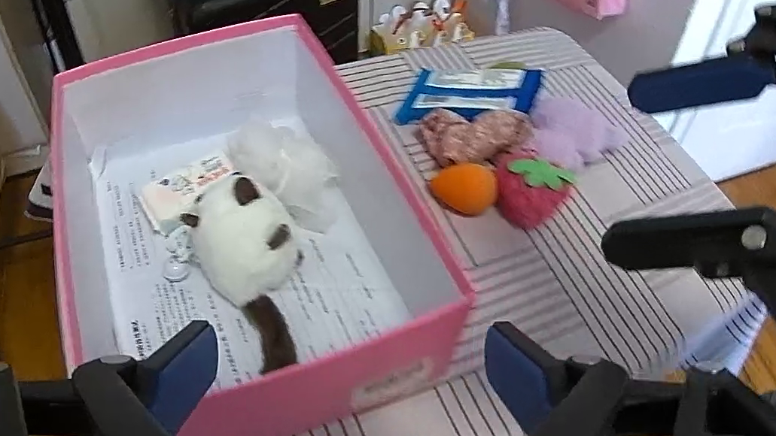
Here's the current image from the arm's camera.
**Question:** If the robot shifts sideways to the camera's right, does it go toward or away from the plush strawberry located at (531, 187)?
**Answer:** Toward

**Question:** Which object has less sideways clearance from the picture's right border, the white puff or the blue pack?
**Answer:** The blue pack

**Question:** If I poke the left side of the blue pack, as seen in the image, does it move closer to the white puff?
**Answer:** No

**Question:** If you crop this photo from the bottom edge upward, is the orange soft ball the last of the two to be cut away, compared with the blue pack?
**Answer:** No

